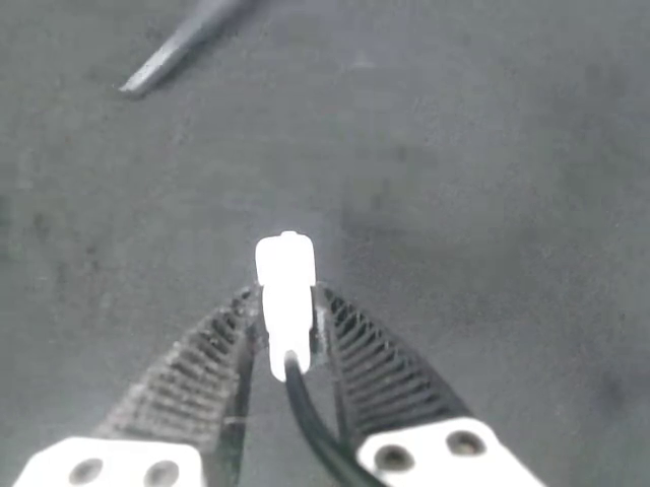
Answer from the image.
I want to know how far the plug near column 286, row 294 is from the camera. In cm, please. Leave out the unit.
=> 12.2
The spot at pixel column 266, row 72 — depth (cm)? Leave out the unit.
=> 14.7
Which object has the greater depth, the spot at pixel column 158, row 82 or the spot at pixel column 353, row 385?
=> spot at pixel column 158, row 82
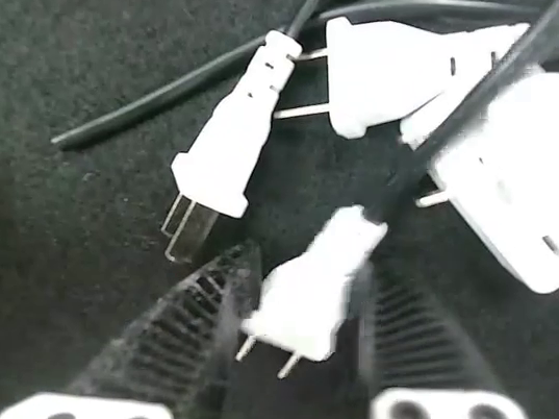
I want to know how far the black cloth near column 70, row 37 is from the camera. In cm, please. Leave out the unit.
=> 10.6
The spot at pixel column 9, row 69 — depth (cm)? Leave out the unit.
=> 10.8
Which object has the greater depth, the spot at pixel column 484, row 384 or the small white plug near column 303, row 307?
=> small white plug near column 303, row 307
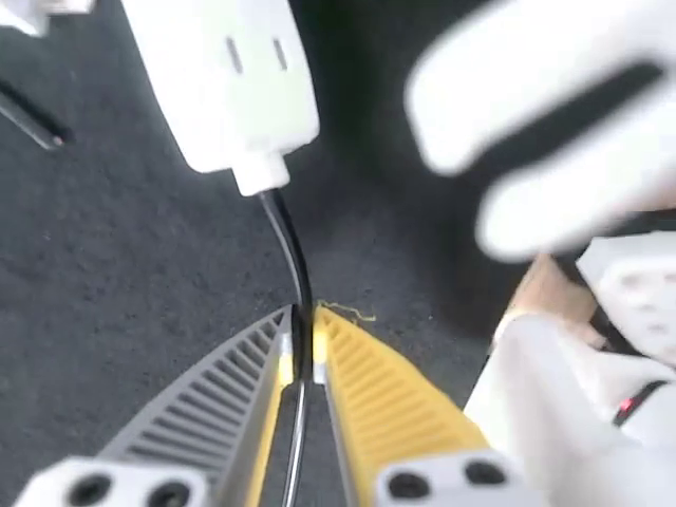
I want to know how far the socket near column 227, row 86 is from the camera. In cm, please. Leave out the unit.
=> 9.3
The spot at pixel column 210, row 138 — depth (cm)? Leave out the unit.
=> 9.7
Which object has the greater depth, the spot at pixel column 451, row 462 or the spot at pixel column 501, row 338?
=> spot at pixel column 501, row 338
